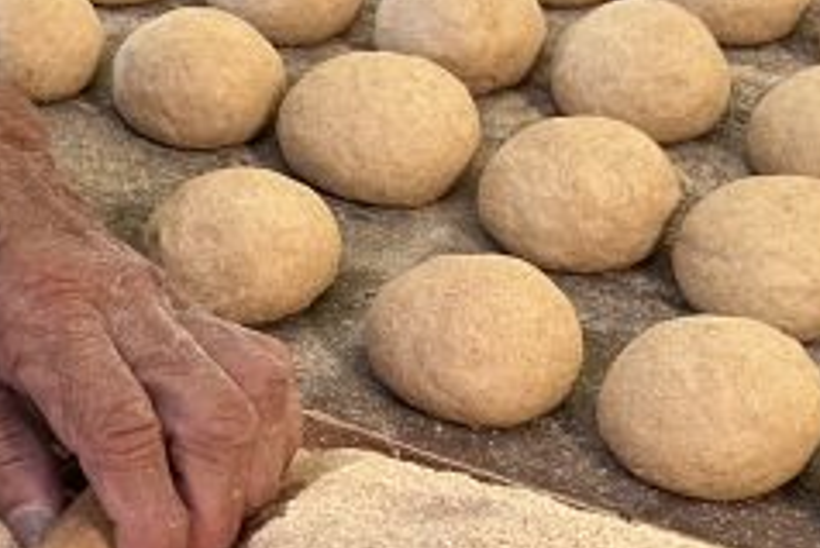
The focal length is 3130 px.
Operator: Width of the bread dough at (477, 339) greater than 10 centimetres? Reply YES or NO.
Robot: NO
